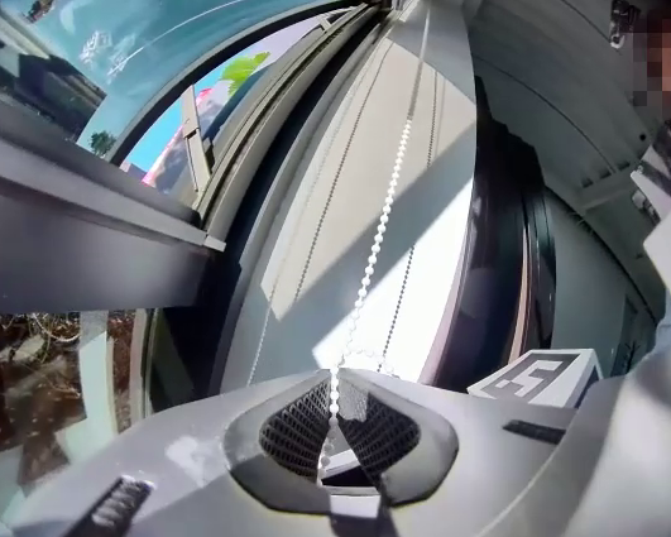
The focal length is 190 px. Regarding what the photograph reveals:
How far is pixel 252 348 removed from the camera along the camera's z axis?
22.7 cm

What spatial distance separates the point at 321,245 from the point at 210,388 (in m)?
0.240

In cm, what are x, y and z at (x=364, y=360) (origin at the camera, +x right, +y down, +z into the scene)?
(3.6, 11.2, 21.7)

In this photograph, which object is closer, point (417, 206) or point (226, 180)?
point (226, 180)

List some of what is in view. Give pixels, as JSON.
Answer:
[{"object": "bead chain", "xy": [380, 221]}]

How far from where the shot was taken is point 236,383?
221mm

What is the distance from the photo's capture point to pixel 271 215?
0.232 m

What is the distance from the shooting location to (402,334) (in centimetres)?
21.9

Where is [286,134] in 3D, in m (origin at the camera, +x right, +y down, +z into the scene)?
(-0.064, -0.180, 0.222)

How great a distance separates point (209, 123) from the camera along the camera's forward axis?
12.39 inches

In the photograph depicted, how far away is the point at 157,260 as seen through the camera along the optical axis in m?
0.130

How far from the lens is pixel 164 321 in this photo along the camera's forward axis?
20.2 centimetres

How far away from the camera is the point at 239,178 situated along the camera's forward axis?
0.188 metres

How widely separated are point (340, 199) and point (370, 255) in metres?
0.085

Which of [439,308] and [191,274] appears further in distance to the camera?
[439,308]

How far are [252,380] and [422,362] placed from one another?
0.226 meters

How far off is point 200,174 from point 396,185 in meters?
0.258
